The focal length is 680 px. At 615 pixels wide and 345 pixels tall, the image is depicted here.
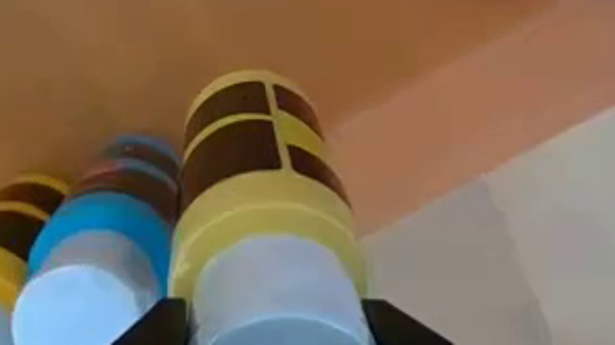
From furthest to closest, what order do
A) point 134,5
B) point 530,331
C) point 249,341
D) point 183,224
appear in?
point 530,331 → point 134,5 → point 183,224 → point 249,341

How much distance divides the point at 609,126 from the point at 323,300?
177 mm

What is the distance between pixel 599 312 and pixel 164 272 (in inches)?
7.05

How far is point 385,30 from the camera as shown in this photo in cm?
21.6

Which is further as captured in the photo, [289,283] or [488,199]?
[488,199]

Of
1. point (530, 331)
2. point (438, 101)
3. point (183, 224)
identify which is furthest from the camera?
point (530, 331)

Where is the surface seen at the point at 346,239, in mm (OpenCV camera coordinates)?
(6, 10, 107)

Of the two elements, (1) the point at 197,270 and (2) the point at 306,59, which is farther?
(2) the point at 306,59

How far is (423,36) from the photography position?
21.8 cm

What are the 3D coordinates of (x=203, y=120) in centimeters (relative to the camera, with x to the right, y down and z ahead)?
(-2.3, -1.1, 14.7)

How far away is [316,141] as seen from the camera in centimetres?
14.0

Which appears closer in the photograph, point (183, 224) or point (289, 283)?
point (289, 283)

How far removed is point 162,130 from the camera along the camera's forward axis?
0.702 feet

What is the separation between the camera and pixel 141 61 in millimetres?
208

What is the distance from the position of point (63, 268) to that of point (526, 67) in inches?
6.39

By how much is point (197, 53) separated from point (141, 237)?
3.43 inches

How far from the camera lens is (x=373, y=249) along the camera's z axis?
235mm

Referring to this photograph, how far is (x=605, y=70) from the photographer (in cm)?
16.1

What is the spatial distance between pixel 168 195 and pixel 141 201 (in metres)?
0.014

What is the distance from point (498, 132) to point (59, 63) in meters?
0.129

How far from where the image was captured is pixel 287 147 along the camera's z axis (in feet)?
0.412

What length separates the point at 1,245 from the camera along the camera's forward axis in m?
0.155

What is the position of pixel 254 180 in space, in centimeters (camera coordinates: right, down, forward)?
(-0.9, 0.1, 11.1)
